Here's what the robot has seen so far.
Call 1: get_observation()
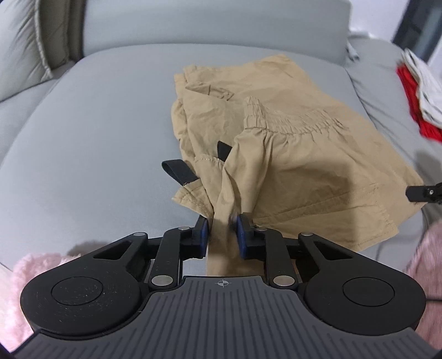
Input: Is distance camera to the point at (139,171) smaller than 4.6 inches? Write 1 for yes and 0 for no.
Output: 0
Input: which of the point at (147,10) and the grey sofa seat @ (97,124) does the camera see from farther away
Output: point at (147,10)
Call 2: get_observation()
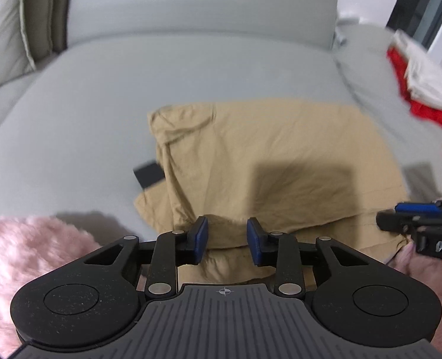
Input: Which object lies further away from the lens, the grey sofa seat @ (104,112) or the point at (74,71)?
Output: point at (74,71)
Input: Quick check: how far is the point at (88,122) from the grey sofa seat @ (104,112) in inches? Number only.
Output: 1.3
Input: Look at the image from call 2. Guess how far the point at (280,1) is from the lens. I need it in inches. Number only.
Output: 17.1
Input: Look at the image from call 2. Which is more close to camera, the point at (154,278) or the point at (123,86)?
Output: point at (154,278)
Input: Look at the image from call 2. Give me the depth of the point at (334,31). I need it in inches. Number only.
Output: 18.8
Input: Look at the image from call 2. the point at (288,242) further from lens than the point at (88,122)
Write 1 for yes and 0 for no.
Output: 0
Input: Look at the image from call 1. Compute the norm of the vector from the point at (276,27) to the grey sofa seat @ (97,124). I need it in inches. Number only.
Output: 20.1
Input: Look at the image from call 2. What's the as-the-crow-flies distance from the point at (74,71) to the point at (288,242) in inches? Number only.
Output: 22.0
